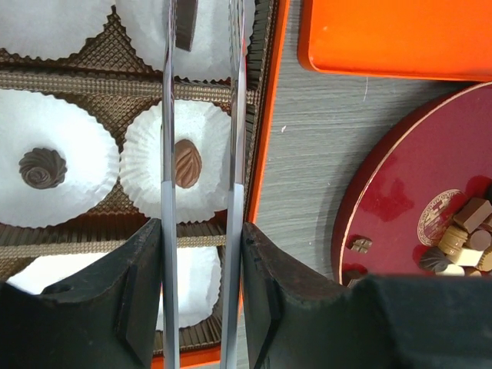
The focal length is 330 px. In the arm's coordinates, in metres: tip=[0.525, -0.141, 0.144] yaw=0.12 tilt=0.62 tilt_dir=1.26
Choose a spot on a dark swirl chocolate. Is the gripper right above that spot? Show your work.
Dark swirl chocolate: at (43, 168)
Spot straight below the gripper: (158, 165)
Offset right in the image ~ -0.078 m
Offset up in the image ~ 0.007 m
Image right, in the arm's axes = (cos(yaw), sin(yaw)) = (cos(0.12), sin(0.12)) = (0.993, 0.120)
Image up, in the arm's axes = (-sin(yaw), cos(yaw)) = (-0.120, 0.993)
Move = offset right * image right + offset up * image up = -0.078 * (0.993, 0.120) + 0.007 * (-0.120, 0.993) = (-0.078, -0.002) m
New position = tip + move = (0.525, -0.141) + (-0.078, -0.002) = (0.447, -0.143) m
Length of the move = sqrt((-0.078)**2 + (-0.002)**2) = 0.078 m
Lined up (within 0.02 m)? 0.078 >= 0.02, so no
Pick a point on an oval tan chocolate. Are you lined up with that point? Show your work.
Oval tan chocolate: at (187, 157)
Spot straight below the gripper: (158, 165)
Offset right in the image ~ 0.021 m
Offset up in the image ~ 0.008 m
Image right, in the arm's axes = (cos(yaw), sin(yaw)) = (cos(0.12), sin(0.12)) = (0.993, 0.120)
Image up, in the arm's axes = (-sin(yaw), cos(yaw)) = (-0.120, 0.993)
Move = offset right * image right + offset up * image up = 0.021 * (0.993, 0.120) + 0.008 * (-0.120, 0.993) = (0.020, 0.010) m
New position = tip + move = (0.525, -0.141) + (0.020, 0.010) = (0.545, -0.131) m
Length of the move = sqrt(0.020**2 + 0.010**2) = 0.022 m
Lined up (within 0.02 m)? 0.022 >= 0.02, so no
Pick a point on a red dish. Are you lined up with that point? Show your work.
Red dish: at (457, 146)
Spot straight below the gripper: (158, 165)
Offset right in the image ~ 0.309 m
Offset up in the image ~ -0.002 m
Image right, in the arm's axes = (cos(yaw), sin(yaw)) = (cos(0.12), sin(0.12)) = (0.993, 0.120)
Image up, in the arm's axes = (-sin(yaw), cos(yaw)) = (-0.120, 0.993)
Move = offset right * image right + offset up * image up = 0.309 * (0.993, 0.120) + (-0.002) * (-0.120, 0.993) = (0.307, 0.035) m
New position = tip + move = (0.525, -0.141) + (0.307, 0.035) = (0.832, -0.106) m
Length of the move = sqrt(0.307**2 + 0.035**2) = 0.309 m
Lined up (within 0.02 m)? 0.309 >= 0.02, so no
